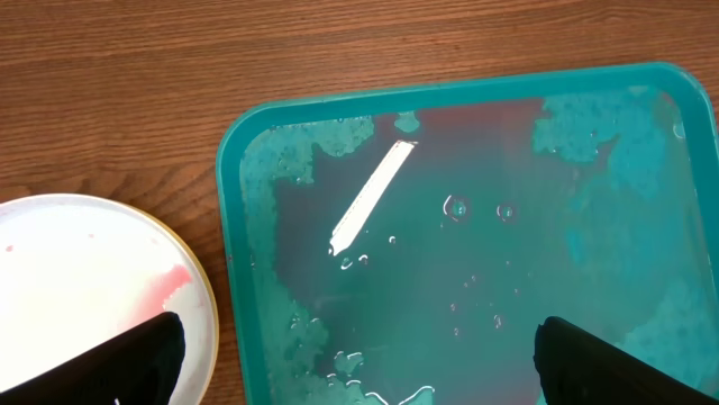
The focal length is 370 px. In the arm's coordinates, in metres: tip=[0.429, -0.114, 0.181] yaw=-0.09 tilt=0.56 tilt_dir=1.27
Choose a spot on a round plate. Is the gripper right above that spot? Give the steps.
Round plate: at (91, 280)
Going straight down, the gripper lands at: (328, 268)
Offset right in the picture ≈ -0.162 m
Offset up in the picture ≈ -0.009 m
Picture right, in the arm's axes = (cos(yaw), sin(yaw)) = (cos(-0.09), sin(-0.09)) = (0.996, -0.090)
Picture up, in the arm's axes = (-sin(yaw), cos(yaw)) = (0.090, 0.996)
Move = offset right × picture right + offset up × picture up = -0.162 × (0.996, -0.090) + (-0.009) × (0.090, 0.996) = (-0.162, 0.006) m
Goal = tip + move = (0.429, -0.114) + (-0.162, 0.006) = (0.267, -0.108) m
Distance to move = √((-0.162)² + 0.006²) = 0.162 m
Lined up (within 0.02 m)? 0.162 ≥ 0.02, so no
